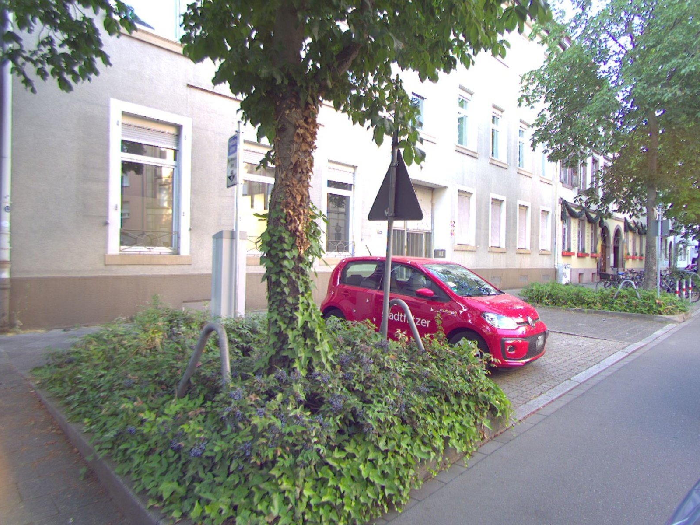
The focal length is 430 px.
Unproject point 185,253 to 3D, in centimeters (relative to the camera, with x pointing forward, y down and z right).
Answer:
(867, -17, -321)

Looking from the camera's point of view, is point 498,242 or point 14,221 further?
point 498,242

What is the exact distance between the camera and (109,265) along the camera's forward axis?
780 centimetres

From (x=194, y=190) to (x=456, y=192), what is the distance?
9.45 m

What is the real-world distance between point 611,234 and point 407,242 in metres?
21.8

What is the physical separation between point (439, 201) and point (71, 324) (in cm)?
1149

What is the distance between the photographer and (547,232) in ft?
70.2

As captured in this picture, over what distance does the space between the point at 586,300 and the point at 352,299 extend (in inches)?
354

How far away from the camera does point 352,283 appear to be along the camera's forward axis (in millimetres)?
6941

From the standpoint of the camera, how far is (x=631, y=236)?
32360 millimetres

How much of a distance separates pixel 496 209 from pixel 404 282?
442 inches

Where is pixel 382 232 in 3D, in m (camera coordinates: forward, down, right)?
(12.59, -0.83, 0.95)

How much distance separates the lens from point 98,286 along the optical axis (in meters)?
7.65

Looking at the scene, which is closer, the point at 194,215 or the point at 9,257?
the point at 9,257

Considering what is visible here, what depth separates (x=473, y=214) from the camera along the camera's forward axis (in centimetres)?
1624

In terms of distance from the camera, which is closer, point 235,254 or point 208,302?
point 208,302

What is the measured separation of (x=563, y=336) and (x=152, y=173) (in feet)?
43.3

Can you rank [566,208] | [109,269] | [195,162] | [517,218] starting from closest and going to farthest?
[109,269] < [195,162] < [517,218] < [566,208]

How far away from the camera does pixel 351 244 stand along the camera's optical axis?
12081mm

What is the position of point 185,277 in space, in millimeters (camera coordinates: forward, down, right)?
(8648, 280, -3197)

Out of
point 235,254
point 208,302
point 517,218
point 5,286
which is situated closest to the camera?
point 208,302

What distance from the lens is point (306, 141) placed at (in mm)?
3286

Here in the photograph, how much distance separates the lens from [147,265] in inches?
324
